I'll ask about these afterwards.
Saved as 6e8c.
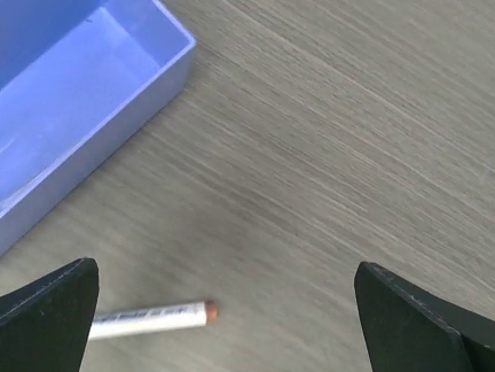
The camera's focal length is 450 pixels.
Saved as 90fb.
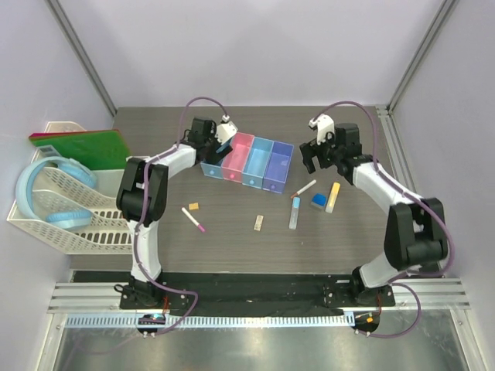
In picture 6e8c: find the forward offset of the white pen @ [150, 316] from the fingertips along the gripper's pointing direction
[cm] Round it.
About 4 centimetres
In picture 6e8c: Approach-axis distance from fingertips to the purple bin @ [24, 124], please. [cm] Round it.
About 13 centimetres
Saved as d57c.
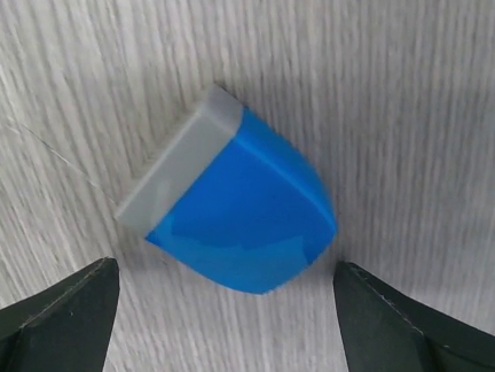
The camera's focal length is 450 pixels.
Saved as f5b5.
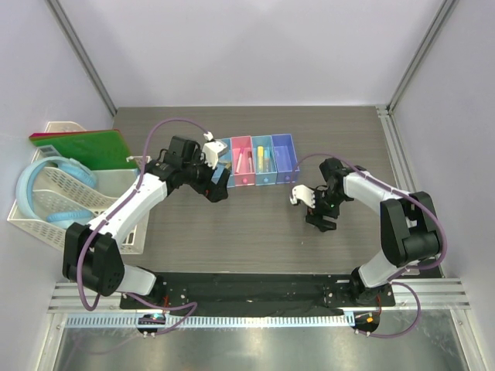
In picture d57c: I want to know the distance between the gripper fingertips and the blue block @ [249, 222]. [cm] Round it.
About 3 centimetres
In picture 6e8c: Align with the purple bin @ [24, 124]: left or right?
Left
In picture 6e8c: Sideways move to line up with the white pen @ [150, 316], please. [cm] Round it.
Left 4 centimetres
